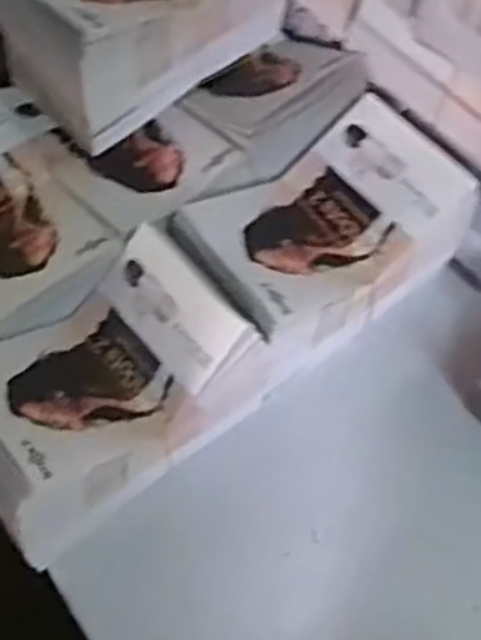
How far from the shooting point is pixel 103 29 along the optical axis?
19.99 inches

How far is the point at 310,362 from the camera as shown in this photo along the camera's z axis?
57.5 cm

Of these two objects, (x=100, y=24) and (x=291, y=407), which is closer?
(x=100, y=24)

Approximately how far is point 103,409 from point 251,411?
112mm

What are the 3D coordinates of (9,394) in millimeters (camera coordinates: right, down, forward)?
(-125, 41, 466)

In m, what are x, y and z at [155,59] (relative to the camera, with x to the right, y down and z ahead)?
(-0.055, -0.170, 0.561)

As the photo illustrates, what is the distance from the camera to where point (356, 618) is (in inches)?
20.53

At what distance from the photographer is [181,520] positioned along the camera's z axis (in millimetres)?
541

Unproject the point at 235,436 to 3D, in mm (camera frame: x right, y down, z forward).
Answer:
(-3, 75, 561)

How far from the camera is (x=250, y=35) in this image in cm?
62.1

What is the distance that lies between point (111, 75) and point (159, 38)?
39mm

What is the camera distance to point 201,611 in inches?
20.54

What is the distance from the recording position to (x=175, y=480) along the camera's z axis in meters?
0.548

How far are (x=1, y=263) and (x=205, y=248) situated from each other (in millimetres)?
127

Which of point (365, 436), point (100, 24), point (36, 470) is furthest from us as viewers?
point (365, 436)

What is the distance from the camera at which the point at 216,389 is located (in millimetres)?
499

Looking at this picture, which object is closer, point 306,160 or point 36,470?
point 36,470

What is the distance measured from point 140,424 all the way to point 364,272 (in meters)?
0.171

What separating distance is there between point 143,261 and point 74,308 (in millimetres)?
51

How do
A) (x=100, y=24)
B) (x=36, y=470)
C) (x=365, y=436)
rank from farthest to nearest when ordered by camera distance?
(x=365, y=436) → (x=100, y=24) → (x=36, y=470)

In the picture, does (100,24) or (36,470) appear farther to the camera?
(100,24)

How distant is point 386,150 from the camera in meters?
0.571

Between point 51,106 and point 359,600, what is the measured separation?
389 mm
